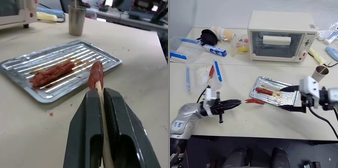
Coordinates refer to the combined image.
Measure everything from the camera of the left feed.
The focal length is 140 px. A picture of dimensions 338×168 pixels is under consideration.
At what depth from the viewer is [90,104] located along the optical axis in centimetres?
7.4

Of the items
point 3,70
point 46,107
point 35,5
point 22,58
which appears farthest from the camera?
point 35,5

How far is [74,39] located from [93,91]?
389mm

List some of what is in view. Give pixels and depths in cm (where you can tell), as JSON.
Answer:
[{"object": "sausage", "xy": [95, 74], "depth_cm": 13.3}, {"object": "wooden skewer", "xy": [102, 115]}]

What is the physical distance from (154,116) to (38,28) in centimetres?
46.7

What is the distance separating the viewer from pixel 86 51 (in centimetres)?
35.4

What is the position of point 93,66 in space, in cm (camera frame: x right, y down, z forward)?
(1.1, -2.0, 15.9)

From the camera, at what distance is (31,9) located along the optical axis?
0.434 m

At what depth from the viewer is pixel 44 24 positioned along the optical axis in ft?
1.818

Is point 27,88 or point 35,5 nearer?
point 27,88

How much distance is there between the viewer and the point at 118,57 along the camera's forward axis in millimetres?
358

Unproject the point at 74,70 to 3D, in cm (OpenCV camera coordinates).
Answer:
(-1.8, -2.5, 26.7)

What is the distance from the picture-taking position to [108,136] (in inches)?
2.70

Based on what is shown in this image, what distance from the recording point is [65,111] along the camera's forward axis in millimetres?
180

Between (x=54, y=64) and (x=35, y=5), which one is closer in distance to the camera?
(x=54, y=64)

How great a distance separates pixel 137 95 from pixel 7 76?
21.6 centimetres

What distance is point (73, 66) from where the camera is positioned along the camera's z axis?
10.45 inches

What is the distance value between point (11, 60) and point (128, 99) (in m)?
0.219
